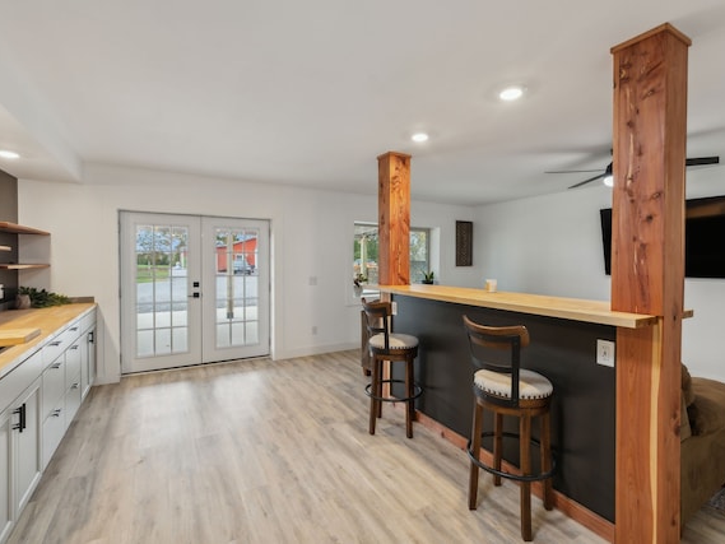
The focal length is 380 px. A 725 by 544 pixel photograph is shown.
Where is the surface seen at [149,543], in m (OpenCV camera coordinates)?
(-1.05, 1.35, 1.90)

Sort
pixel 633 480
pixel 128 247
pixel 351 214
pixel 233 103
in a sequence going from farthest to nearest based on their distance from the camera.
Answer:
1. pixel 351 214
2. pixel 128 247
3. pixel 233 103
4. pixel 633 480

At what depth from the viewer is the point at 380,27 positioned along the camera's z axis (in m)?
1.78

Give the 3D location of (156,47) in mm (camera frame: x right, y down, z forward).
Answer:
(-1060, -1156, 1973)

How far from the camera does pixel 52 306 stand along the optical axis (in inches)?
155

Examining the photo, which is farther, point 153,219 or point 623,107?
point 153,219

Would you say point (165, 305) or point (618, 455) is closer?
point (618, 455)

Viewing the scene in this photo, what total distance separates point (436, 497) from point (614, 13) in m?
2.64

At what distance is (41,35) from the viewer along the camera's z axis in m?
1.89

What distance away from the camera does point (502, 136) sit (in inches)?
129

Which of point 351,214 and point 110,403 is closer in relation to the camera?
point 110,403

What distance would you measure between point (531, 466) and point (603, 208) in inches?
167

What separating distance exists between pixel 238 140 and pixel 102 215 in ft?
6.78

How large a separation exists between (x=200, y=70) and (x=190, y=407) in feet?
9.58

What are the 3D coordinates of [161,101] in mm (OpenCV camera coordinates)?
(-1374, -1169, 2620)

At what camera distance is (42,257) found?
13.4 feet

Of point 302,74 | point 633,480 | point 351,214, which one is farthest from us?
point 351,214

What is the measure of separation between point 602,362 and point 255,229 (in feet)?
14.5

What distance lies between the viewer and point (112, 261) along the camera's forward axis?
171 inches

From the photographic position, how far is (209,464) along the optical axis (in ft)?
8.62

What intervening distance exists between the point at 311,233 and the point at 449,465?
3739mm

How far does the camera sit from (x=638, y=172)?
66.8 inches

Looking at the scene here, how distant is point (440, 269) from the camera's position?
6.76 metres
